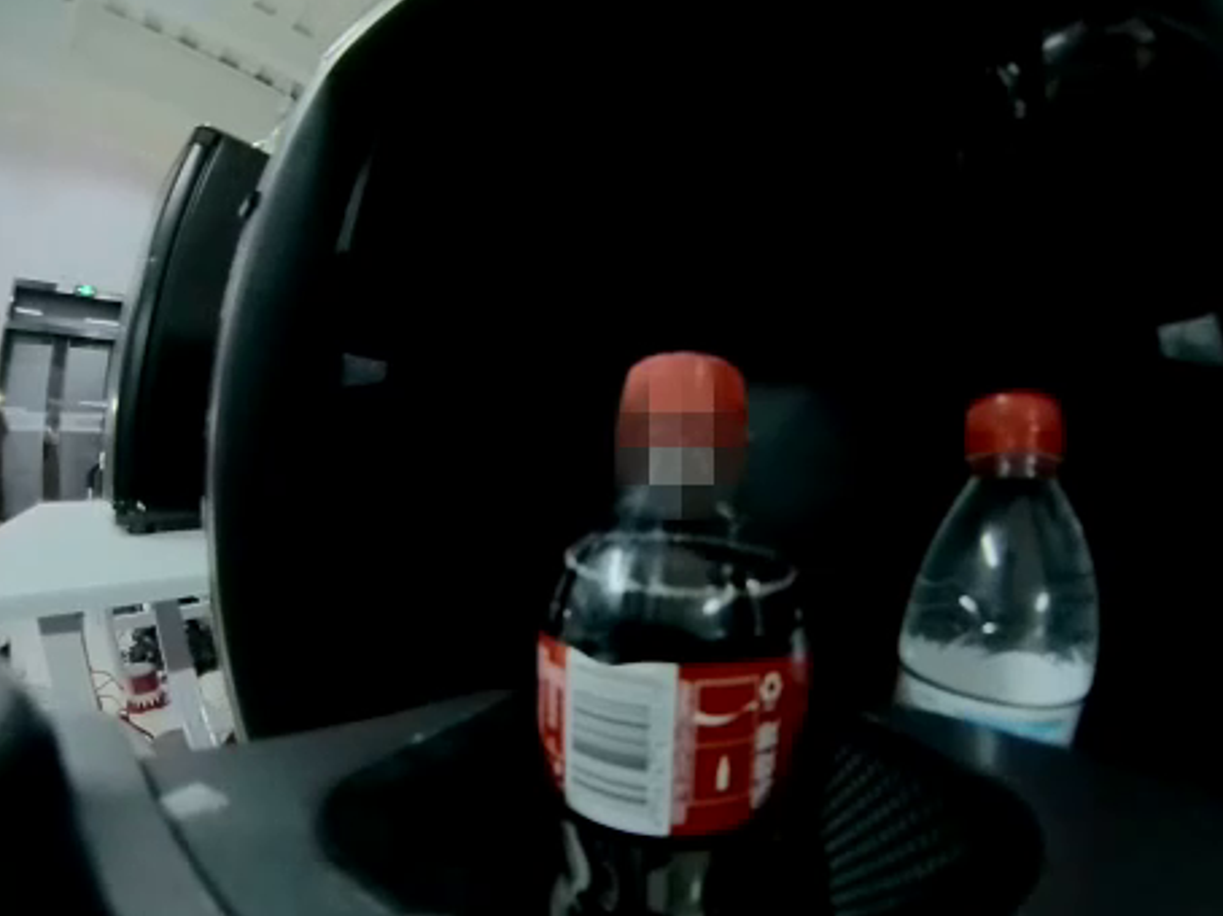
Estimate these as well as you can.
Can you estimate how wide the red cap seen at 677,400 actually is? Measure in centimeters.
2.7
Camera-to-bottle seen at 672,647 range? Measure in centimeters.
6.5
